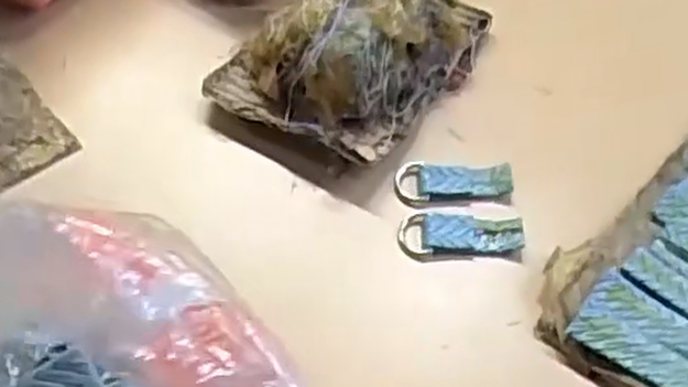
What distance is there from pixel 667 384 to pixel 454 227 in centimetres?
12.2

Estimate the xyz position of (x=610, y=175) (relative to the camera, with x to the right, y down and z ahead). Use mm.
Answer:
(140, -9, 453)

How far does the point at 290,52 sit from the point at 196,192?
0.289 feet

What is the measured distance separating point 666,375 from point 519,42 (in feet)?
0.754

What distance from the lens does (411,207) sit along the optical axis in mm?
440

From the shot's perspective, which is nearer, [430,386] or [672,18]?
[430,386]

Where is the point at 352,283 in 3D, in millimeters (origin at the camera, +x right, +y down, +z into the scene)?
(4, 44, 414)

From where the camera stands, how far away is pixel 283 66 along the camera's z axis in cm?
45.4

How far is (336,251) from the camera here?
42.6 cm

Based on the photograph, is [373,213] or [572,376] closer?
[572,376]

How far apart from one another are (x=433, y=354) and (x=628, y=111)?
7.43 inches

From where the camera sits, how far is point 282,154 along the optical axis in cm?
45.5

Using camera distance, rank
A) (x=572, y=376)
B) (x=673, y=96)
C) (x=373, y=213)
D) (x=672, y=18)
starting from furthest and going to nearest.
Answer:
(x=672, y=18) > (x=673, y=96) > (x=373, y=213) > (x=572, y=376)

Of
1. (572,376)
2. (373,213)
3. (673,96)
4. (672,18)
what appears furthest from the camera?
(672,18)

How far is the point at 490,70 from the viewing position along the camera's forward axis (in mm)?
505

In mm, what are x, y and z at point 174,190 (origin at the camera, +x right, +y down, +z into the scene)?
(-89, -2, 450)

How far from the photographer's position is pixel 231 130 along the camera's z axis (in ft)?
1.560

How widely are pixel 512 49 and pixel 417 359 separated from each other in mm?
218

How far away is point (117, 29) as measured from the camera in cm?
51.7

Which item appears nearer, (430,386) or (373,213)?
(430,386)

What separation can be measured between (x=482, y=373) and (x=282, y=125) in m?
0.165

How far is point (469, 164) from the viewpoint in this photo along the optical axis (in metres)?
0.458

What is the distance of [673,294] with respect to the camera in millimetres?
400
